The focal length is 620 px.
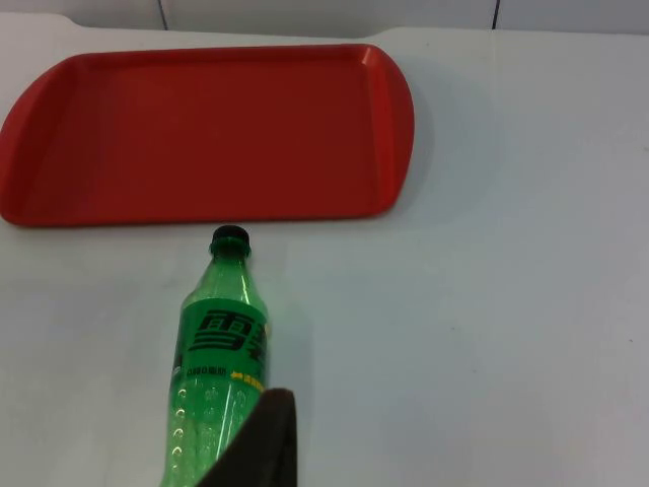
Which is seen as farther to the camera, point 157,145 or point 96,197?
point 157,145

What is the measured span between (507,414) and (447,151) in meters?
0.271

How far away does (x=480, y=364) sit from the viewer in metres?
0.436

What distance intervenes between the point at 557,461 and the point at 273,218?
11.28 inches

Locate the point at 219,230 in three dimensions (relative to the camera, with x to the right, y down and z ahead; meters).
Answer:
(-0.081, -0.024, 0.482)

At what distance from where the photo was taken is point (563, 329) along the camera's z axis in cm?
45.2

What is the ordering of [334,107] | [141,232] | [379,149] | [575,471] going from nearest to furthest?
[575,471] → [141,232] → [379,149] → [334,107]

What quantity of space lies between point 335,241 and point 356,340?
3.93 inches

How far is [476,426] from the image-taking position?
406mm

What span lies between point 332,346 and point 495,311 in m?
0.126

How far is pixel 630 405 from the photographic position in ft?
1.348

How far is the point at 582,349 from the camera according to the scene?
44.0 cm

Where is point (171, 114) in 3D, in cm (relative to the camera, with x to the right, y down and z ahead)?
(-15.6, -15.2, 63.9)

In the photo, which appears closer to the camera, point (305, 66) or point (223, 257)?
point (223, 257)

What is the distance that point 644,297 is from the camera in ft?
1.532

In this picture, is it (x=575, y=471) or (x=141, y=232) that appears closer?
(x=575, y=471)

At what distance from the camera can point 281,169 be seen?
576mm

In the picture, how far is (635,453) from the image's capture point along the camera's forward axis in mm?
390

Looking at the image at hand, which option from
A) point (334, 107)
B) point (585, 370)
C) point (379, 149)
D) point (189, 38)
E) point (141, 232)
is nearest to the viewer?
point (585, 370)

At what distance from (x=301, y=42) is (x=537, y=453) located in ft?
1.770

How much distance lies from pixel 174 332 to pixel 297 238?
0.421 feet

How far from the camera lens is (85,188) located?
570 mm

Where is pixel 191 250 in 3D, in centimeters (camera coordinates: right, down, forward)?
(-11.1, -1.0, 51.9)
